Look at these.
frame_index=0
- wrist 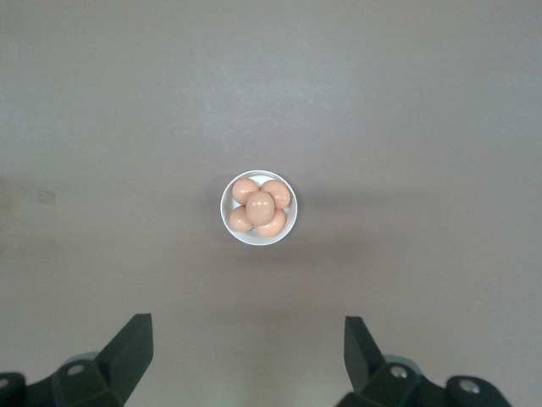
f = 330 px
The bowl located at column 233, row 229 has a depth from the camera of 20.3 inches.
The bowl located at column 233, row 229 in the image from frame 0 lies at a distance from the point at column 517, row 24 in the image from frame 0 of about 20.9 inches.
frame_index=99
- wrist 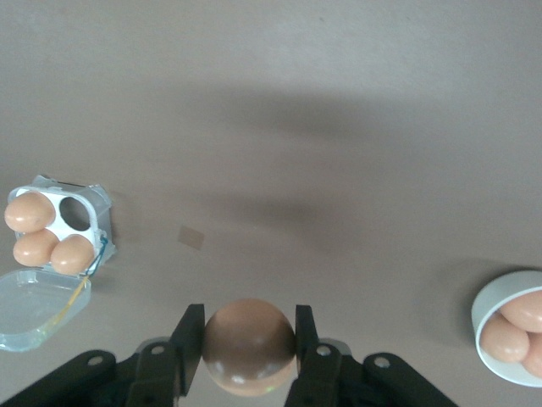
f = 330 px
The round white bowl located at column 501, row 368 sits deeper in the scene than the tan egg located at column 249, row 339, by 7.8 inches.
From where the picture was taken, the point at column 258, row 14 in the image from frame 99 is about 11.3 inches away.
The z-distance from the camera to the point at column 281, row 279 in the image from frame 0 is 22.9 inches.
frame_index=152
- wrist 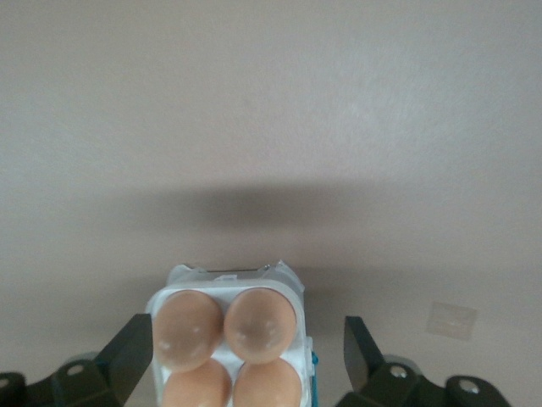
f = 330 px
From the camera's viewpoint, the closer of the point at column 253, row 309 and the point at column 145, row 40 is the point at column 253, row 309.
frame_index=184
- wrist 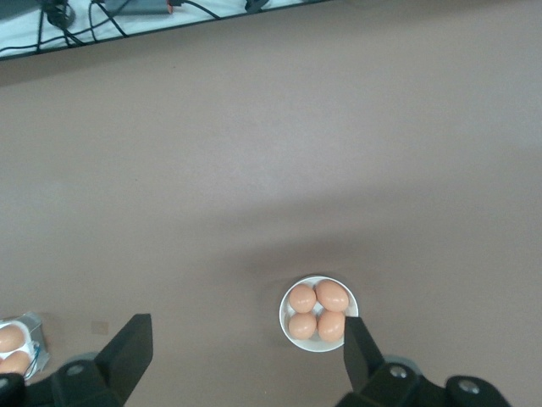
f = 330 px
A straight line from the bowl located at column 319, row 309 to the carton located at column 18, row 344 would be 19.0 inches long.
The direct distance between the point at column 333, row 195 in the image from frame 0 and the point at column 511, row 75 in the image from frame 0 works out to 13.0 inches.
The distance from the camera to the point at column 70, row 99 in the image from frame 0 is 20.8 inches.
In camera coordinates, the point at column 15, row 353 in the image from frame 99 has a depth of 20.2 inches.
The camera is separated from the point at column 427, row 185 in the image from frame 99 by 12.5 inches.
